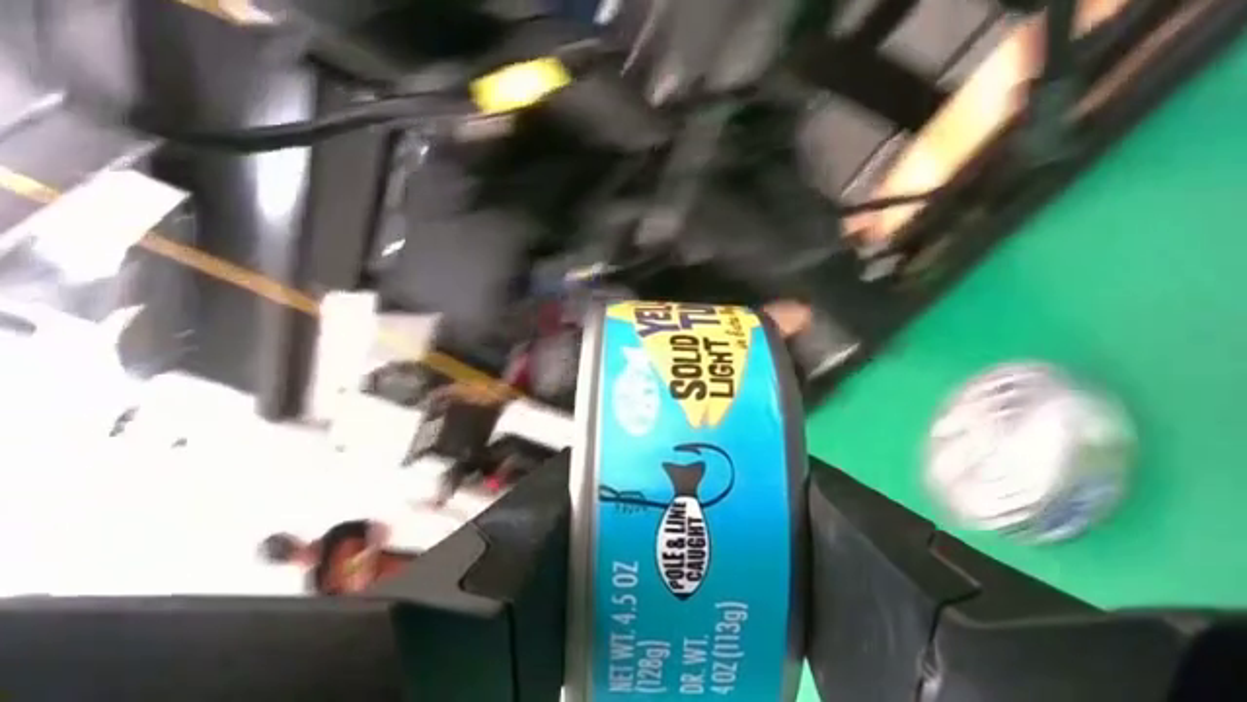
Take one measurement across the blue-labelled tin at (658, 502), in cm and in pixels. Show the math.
True size ≈ 3.0 cm
Opposite edges: (573, 500), (803, 507)
Apparent size = √((803 − 573)² + (507 − 500)²) = 230 px
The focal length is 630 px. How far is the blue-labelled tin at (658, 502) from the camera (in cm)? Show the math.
Depth = focal length × true size / apparent size = 630 × 3.0 / 230 = 8.2 cm
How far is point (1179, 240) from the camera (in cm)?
28.6
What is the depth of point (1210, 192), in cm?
28.1
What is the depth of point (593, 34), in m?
0.193
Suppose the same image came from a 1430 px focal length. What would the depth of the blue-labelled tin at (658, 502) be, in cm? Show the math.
Depth = focal length × true size / apparent size = 1430 × 3.0 / 230 = 18.7 cm
